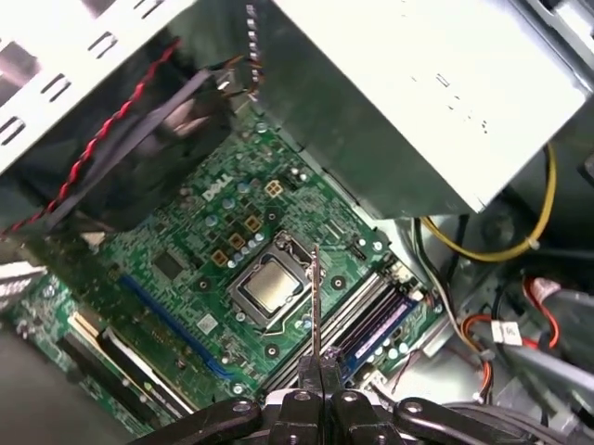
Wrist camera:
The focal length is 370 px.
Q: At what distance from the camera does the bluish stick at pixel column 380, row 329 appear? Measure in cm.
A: 28.2
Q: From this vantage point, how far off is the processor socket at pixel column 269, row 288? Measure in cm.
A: 28.5
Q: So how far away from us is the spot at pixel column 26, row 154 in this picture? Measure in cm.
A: 14.0
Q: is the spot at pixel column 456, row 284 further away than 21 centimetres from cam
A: Yes
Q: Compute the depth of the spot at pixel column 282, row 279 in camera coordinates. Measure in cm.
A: 28.6
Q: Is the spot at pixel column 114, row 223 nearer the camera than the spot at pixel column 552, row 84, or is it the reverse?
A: spot at pixel column 552, row 84
